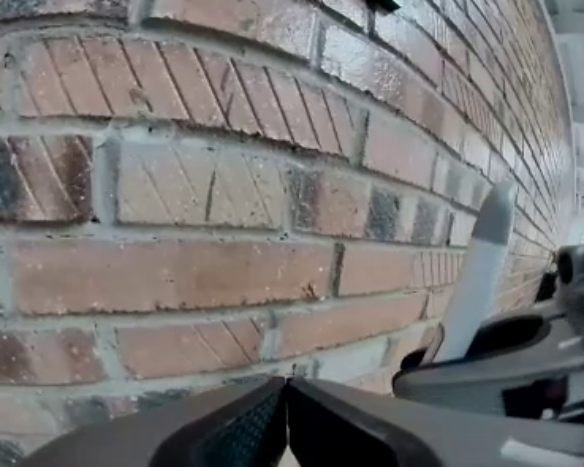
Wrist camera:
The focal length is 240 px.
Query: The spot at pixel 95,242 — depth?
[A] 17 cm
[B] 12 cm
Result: [B]
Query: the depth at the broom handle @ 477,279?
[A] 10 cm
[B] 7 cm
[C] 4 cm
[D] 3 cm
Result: [A]
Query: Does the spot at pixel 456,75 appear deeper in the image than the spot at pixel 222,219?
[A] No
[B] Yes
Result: [B]
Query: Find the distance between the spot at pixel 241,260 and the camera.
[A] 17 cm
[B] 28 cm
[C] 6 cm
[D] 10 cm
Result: [A]
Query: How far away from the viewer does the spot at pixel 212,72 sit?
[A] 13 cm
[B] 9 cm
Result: [A]
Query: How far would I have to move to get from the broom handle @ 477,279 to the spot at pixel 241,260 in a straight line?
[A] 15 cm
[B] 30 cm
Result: [A]
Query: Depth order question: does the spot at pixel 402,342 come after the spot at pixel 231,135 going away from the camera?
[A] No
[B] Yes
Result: [B]
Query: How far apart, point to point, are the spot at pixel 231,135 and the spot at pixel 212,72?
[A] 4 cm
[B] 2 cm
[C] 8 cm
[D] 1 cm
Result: [A]
